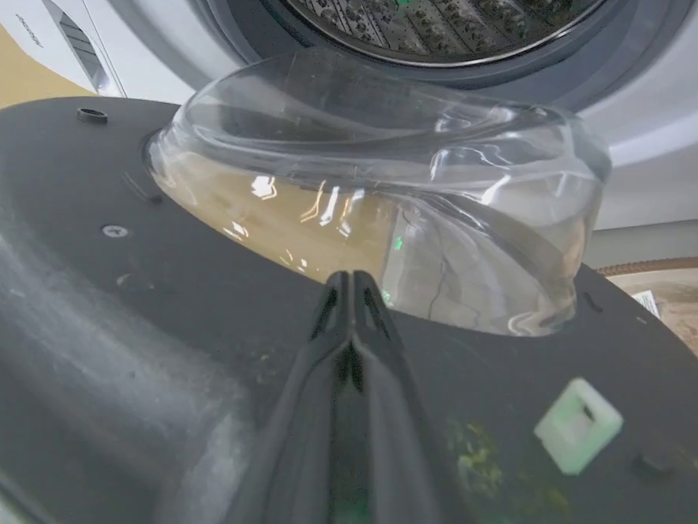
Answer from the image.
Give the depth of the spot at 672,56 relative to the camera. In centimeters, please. 24.3 cm
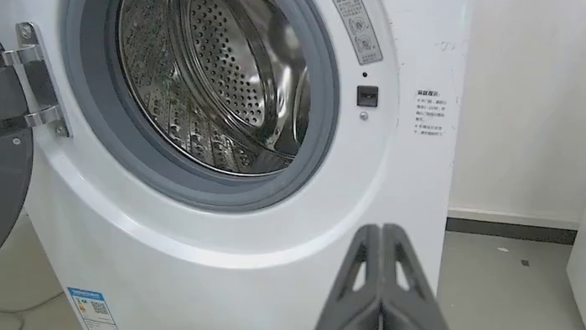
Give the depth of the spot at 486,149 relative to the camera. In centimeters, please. 90.2 cm
